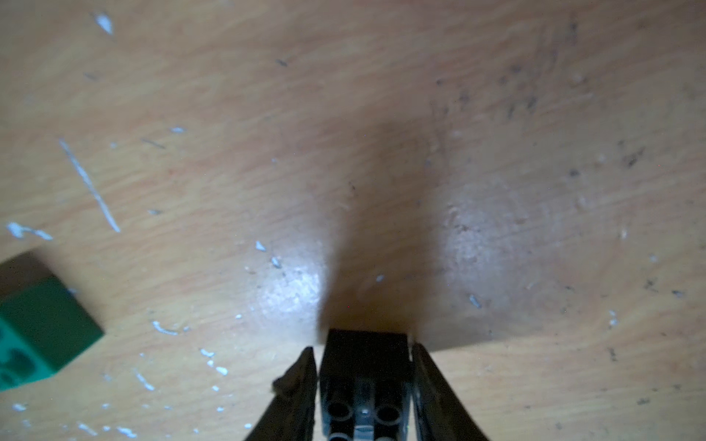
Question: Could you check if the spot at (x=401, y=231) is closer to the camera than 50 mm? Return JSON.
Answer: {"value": false}

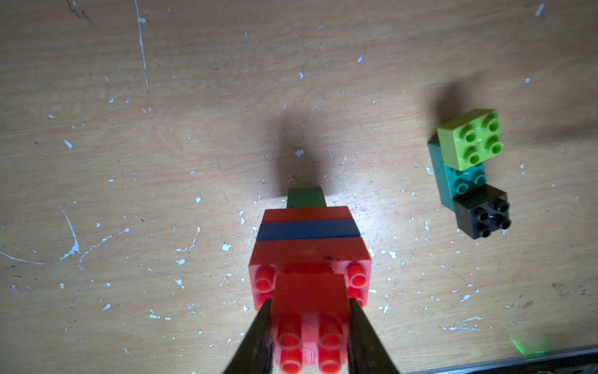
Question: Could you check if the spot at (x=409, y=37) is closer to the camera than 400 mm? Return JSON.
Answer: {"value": true}

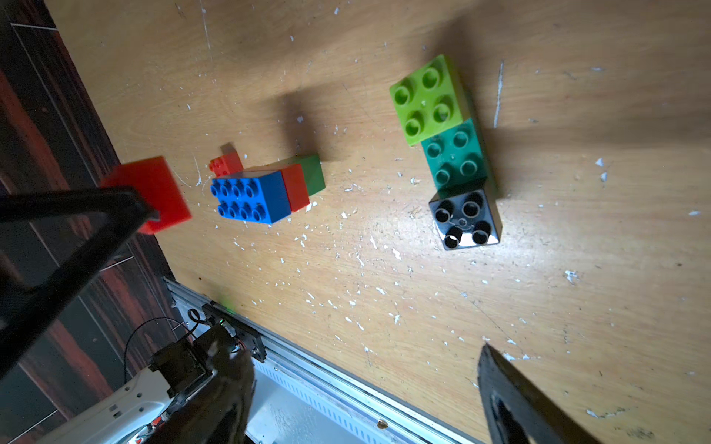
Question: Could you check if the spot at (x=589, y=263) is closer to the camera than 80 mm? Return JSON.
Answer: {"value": false}

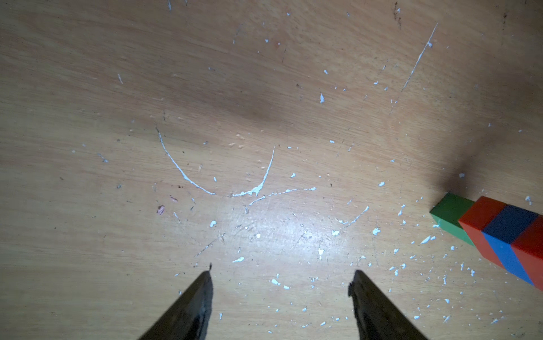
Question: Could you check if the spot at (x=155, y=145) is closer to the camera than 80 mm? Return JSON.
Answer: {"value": false}

